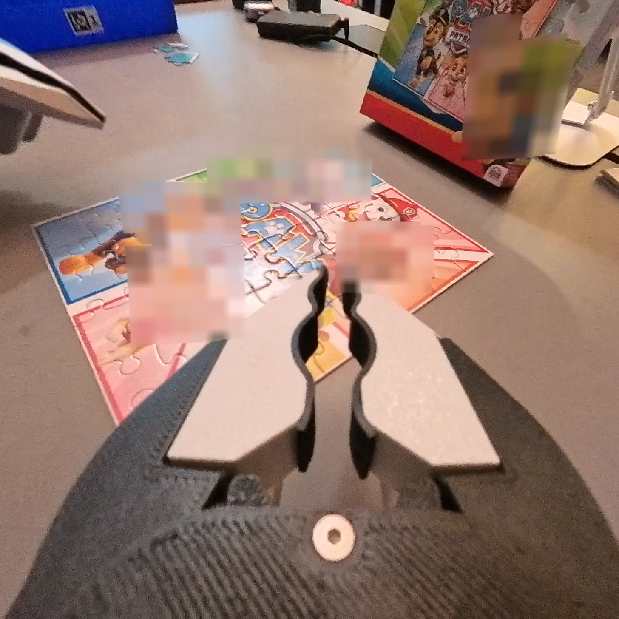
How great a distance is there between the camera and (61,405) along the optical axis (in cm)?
18.8

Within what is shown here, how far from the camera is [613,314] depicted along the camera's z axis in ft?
0.70

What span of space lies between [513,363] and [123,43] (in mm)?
686

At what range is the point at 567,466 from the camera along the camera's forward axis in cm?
6.1

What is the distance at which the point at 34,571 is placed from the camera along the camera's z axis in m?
0.05

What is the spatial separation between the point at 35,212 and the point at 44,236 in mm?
35

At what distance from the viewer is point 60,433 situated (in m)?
0.18

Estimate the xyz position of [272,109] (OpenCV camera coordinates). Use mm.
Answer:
(-40, -237, 401)

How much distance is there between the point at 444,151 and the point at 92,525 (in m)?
0.35

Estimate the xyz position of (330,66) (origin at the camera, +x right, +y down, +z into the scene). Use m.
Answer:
(0.035, -0.359, 0.492)

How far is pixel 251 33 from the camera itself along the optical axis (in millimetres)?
581

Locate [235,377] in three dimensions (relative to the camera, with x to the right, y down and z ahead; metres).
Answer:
(-0.017, 0.016, 0.084)

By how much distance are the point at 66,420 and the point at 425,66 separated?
38.0cm

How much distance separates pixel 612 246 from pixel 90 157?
46.4 centimetres

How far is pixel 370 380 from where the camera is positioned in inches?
3.17

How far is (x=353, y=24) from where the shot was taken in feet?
2.07

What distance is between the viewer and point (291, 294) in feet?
0.37
